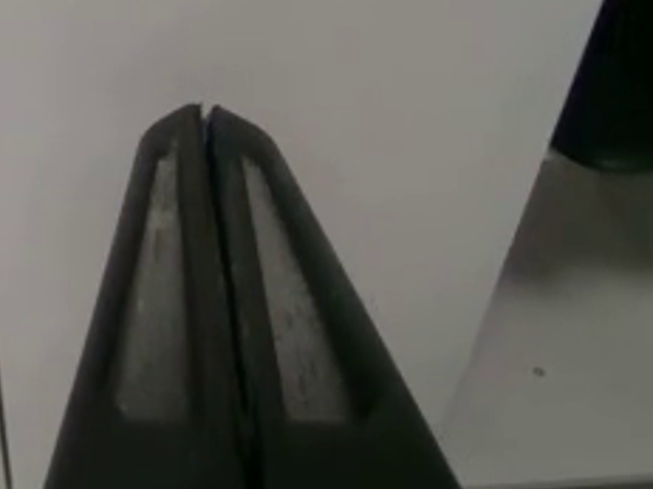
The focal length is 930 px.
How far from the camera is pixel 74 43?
31.1 centimetres

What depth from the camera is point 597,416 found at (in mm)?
687

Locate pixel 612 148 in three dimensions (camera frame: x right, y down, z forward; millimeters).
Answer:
(141, -50, 509)

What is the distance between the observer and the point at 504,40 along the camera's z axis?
0.37 m

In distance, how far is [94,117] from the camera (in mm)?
334

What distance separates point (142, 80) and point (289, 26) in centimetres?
5.7

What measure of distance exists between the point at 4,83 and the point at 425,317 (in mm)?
246

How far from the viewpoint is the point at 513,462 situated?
650mm

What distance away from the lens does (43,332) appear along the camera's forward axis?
40.4 cm

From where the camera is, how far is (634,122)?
0.53 m

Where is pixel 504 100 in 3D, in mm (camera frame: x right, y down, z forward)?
(69, -59, 391)

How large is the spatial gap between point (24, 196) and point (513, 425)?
423mm

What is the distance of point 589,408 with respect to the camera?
691mm

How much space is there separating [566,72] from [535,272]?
1.303ft

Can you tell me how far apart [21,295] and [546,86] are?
0.768ft

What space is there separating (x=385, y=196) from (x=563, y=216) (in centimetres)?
43.6

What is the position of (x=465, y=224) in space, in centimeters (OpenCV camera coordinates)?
(5.9, -0.9, 43.5)

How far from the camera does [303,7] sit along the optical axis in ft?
1.09
